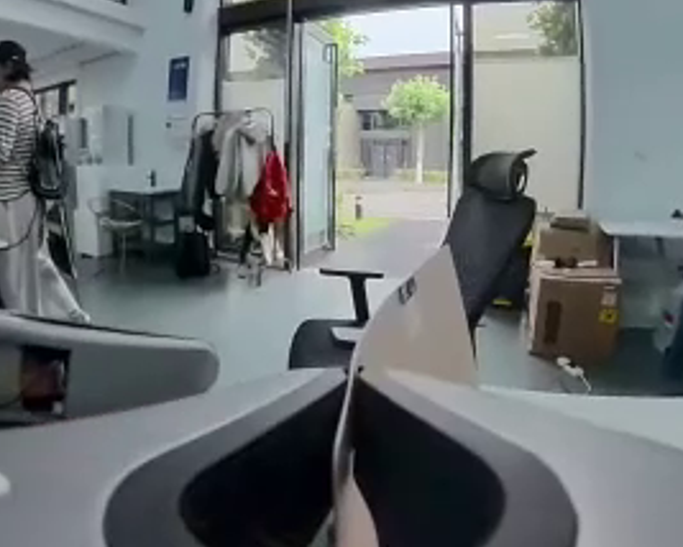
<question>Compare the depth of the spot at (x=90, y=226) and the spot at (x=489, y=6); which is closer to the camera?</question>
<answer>The spot at (x=489, y=6).</answer>
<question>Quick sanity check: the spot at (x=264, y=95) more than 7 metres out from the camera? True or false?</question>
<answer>False.</answer>
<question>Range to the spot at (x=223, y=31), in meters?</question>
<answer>About 3.27 metres.</answer>
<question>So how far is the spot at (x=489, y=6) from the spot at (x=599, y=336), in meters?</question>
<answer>About 2.48 metres.</answer>
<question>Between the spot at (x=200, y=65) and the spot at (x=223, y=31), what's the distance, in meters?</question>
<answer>About 0.48 metres.</answer>
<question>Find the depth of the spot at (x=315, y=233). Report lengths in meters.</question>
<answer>About 3.77 metres.</answer>
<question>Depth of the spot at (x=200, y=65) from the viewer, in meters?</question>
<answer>About 3.17 metres.</answer>
